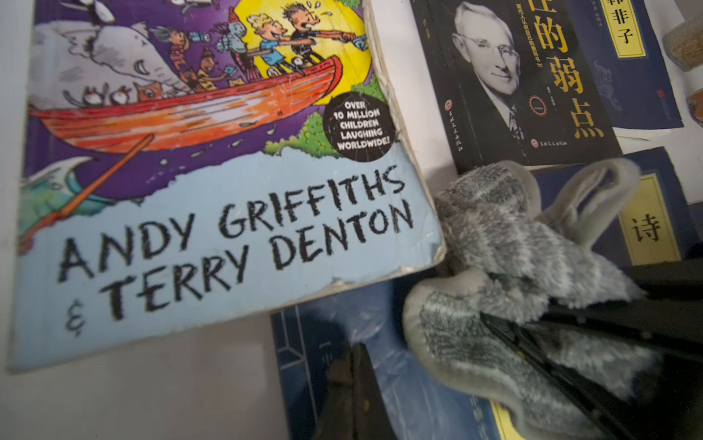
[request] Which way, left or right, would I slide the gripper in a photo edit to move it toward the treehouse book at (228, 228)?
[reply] Left
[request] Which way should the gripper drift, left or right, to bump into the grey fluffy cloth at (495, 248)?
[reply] Right
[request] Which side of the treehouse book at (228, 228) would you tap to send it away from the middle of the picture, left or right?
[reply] Right
